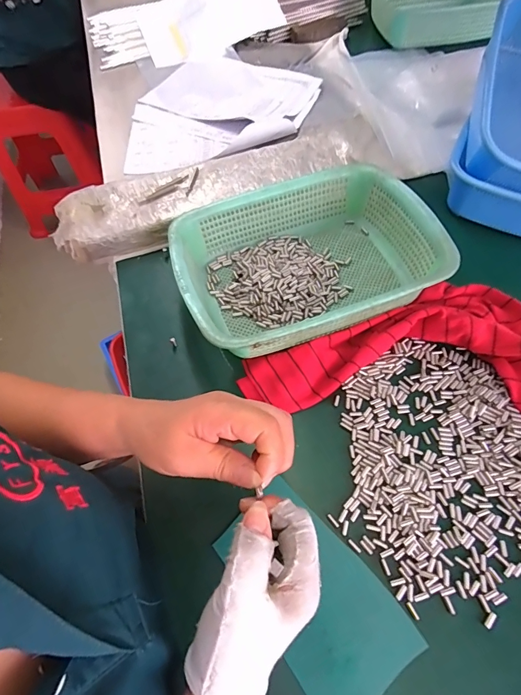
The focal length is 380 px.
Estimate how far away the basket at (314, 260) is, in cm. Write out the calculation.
Opposite edges: (185, 305), (439, 220)
Actual size: about 32.9 cm
Size in pixels = sqrt((439 - 185)^2 + (305 - 220)^2) = 268 px
Depth = focal length * actual size / size in pixels = 380 * 32.9 / 268 = 46.6 cm
